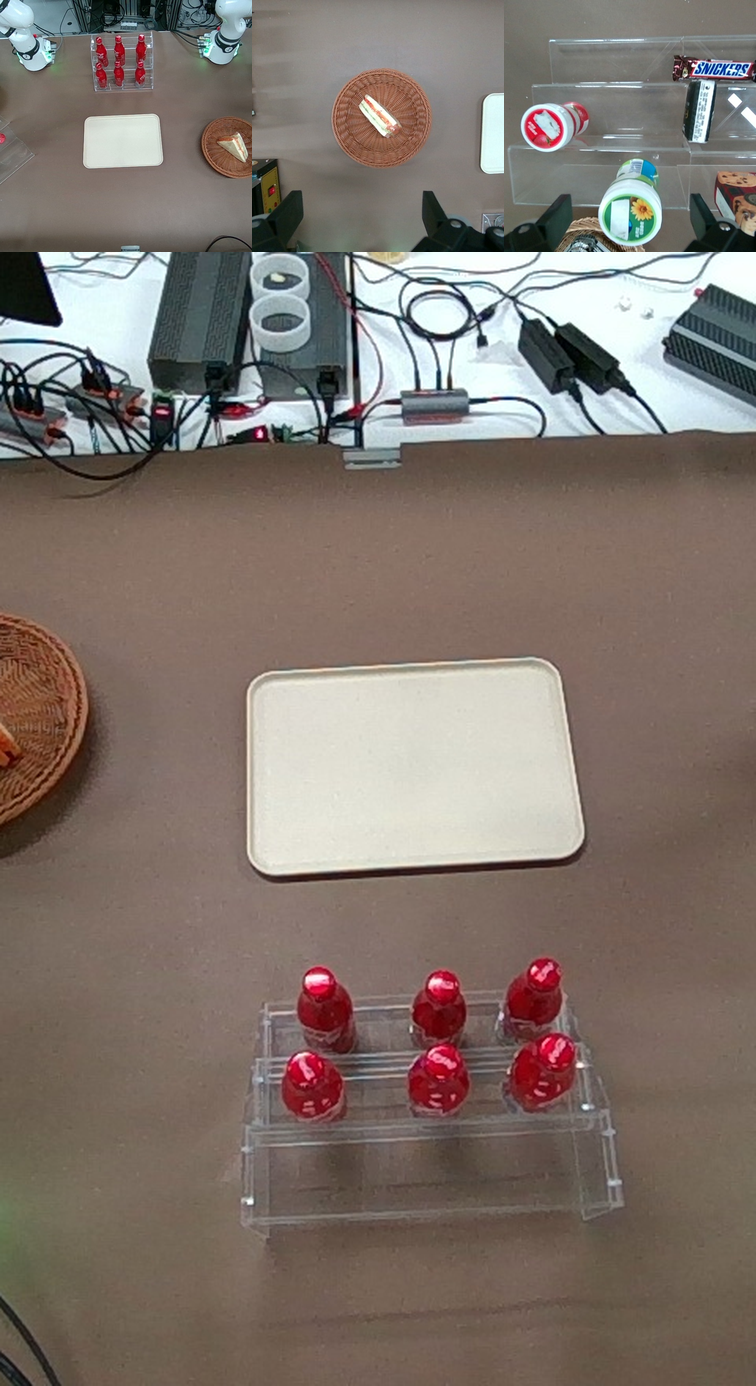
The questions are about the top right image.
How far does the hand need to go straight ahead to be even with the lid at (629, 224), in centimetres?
approx. 1.1 centimetres

